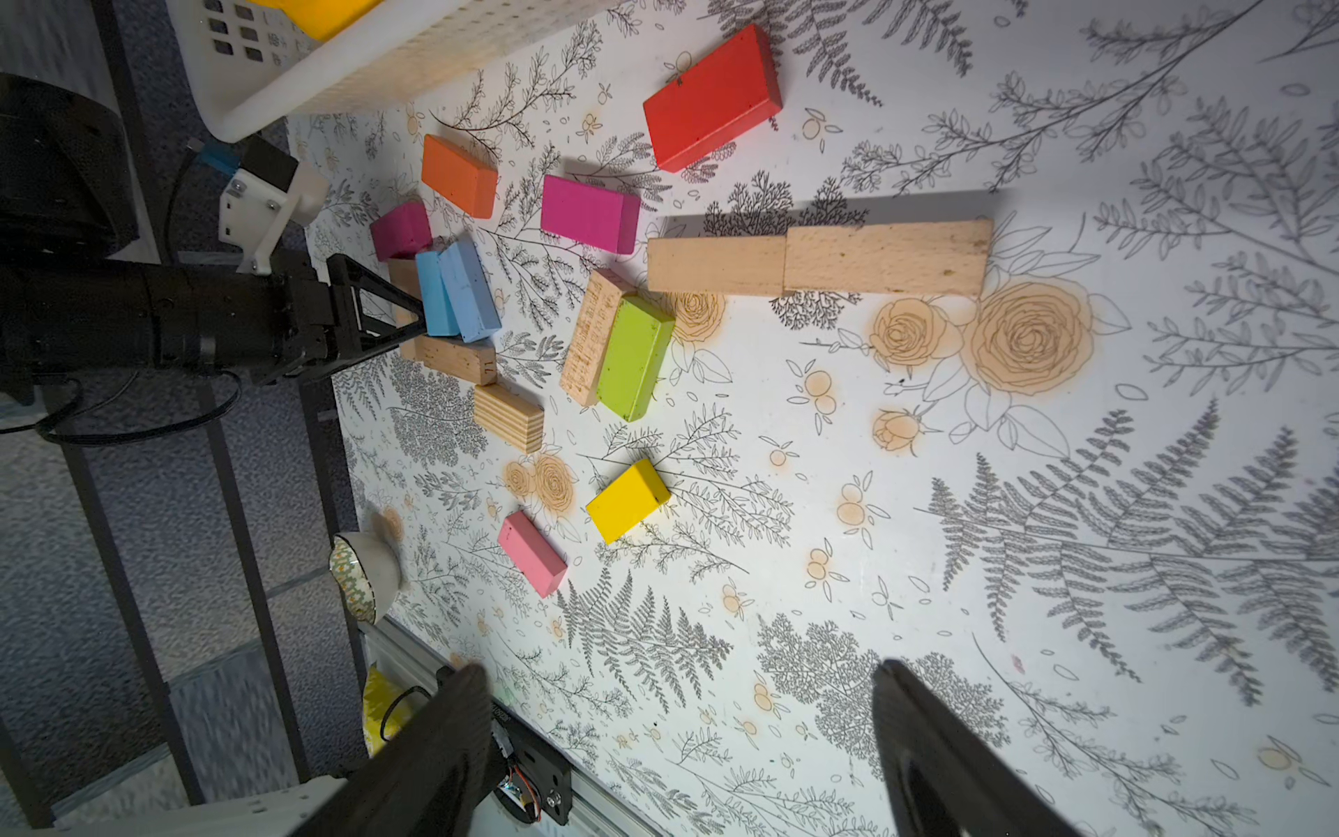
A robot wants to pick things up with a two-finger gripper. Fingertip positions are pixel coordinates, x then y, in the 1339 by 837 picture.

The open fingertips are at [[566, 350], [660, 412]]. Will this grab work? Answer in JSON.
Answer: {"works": true}

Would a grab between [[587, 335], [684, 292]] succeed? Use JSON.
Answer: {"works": false, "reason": "finger_hits_object"}

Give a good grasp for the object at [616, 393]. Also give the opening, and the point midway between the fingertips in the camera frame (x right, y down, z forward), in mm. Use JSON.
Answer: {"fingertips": [[569, 326], [669, 406]], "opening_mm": 85, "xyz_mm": [-36, -33, 285]}

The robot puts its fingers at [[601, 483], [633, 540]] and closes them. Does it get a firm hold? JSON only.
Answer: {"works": true}

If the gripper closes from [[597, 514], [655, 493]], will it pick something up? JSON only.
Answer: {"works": false, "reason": "finger_hits_object"}

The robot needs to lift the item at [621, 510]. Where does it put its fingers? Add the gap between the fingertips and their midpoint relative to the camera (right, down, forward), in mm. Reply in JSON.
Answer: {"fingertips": [[611, 465], [653, 534]], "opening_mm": 49, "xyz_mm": [-28, 47, 303]}

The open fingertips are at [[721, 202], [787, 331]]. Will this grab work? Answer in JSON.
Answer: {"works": true}

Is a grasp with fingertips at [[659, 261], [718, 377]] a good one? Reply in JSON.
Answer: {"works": false, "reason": "finger_hits_object"}

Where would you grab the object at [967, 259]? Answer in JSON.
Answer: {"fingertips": [[791, 322], [797, 204]]}

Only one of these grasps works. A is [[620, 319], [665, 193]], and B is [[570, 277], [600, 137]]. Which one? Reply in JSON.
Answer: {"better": "B", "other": "slips"}

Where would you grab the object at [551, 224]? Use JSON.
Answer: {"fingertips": [[588, 263], [600, 163]]}

